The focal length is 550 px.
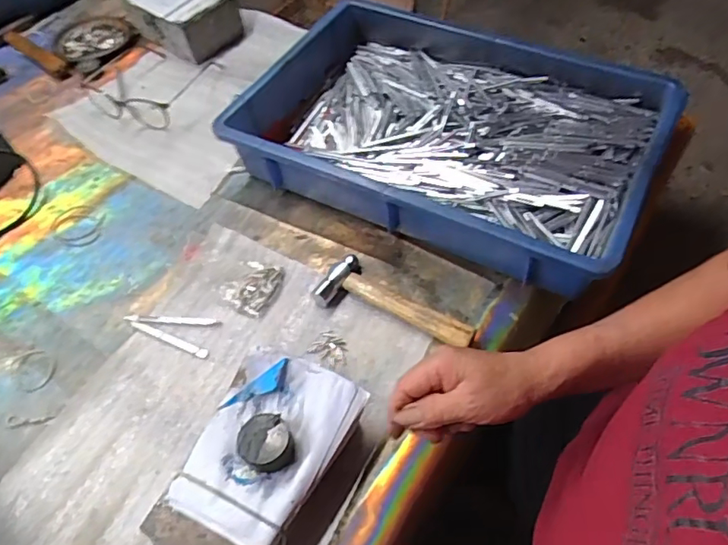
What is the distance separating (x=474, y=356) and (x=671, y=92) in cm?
37.9

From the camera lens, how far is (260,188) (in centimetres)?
63.9

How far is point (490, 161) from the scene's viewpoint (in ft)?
1.854

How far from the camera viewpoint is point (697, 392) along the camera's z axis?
0.270 metres

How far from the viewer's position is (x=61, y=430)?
479mm

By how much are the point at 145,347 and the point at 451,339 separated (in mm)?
285

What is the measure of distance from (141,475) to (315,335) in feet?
0.600

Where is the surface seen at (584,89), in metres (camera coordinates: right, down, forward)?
(0.245, -0.202, 0.593)

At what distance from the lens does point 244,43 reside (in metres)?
0.776

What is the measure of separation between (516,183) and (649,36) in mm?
1170

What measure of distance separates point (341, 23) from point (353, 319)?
391 mm

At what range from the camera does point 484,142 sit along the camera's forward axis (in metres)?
0.585

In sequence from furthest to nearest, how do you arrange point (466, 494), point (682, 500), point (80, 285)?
point (80, 285)
point (466, 494)
point (682, 500)

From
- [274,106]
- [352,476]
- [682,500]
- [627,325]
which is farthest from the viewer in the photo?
[274,106]

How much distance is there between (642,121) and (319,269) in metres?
0.371

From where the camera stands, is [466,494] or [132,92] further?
[132,92]

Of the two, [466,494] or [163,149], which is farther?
[163,149]

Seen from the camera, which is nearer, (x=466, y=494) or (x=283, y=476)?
(x=283, y=476)

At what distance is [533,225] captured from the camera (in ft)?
1.683

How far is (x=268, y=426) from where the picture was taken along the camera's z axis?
408mm

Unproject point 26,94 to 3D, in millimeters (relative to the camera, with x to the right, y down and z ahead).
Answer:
(-449, -238, 759)

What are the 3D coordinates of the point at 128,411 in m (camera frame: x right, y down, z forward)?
(-0.202, 0.120, 0.486)

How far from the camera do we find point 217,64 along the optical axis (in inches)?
29.45
